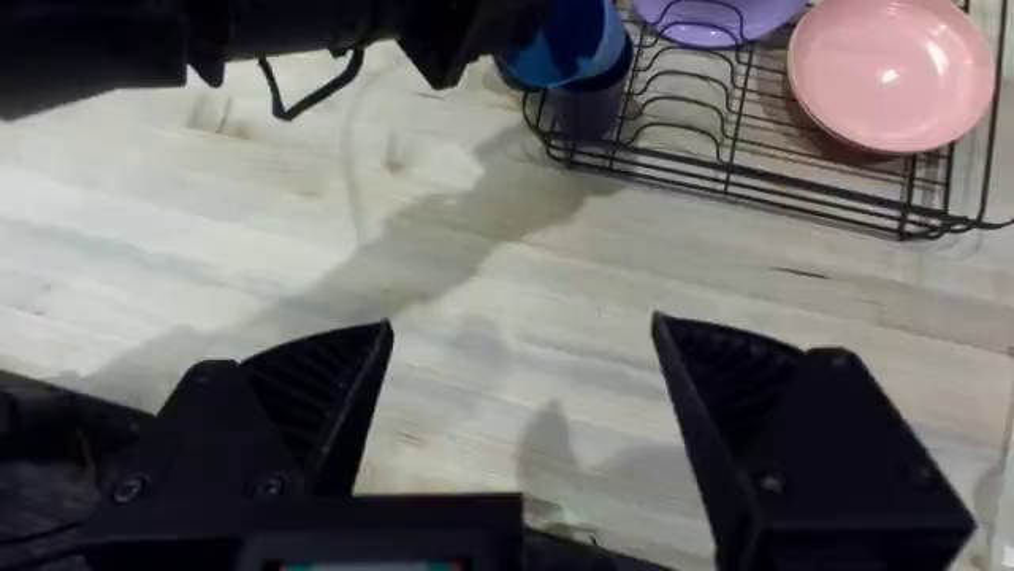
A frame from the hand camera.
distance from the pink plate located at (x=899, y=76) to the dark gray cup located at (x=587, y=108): 31.1 centimetres
